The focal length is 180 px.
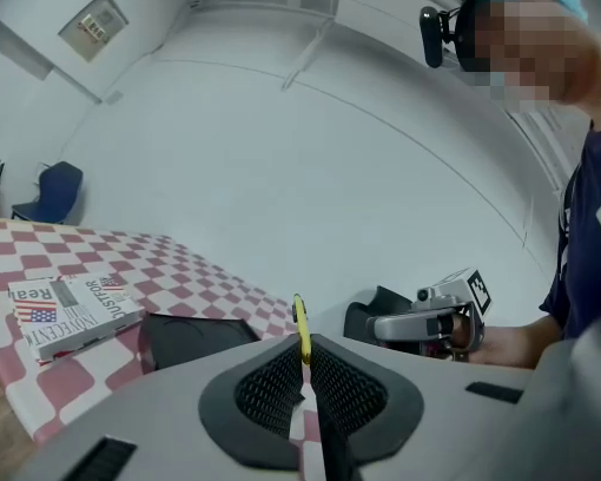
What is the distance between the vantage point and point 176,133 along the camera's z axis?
1029 millimetres

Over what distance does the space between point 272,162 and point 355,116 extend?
65.4cm

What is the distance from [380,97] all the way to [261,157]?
1001 mm

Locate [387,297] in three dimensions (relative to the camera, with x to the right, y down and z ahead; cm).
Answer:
(48.0, 31.7, 89.8)

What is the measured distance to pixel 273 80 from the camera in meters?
1.052

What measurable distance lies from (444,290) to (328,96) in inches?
54.36

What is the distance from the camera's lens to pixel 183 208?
100.7 cm

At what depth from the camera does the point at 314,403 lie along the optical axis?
0.330 meters

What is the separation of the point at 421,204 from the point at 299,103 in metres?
1.061

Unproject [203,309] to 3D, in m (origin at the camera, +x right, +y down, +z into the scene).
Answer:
(-0.315, 0.222, 0.513)

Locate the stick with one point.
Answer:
(303, 327)

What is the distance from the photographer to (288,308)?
2.971 ft

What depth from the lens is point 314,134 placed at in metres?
1.030

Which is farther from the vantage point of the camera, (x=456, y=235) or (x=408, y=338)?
(x=456, y=235)

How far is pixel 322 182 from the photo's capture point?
40.05 inches

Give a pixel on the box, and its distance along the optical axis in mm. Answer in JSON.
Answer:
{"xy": [192, 336], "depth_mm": 291}

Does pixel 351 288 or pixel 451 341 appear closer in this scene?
pixel 451 341

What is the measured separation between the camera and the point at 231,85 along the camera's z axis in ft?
3.445

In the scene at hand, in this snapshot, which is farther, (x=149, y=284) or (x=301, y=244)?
(x=301, y=244)
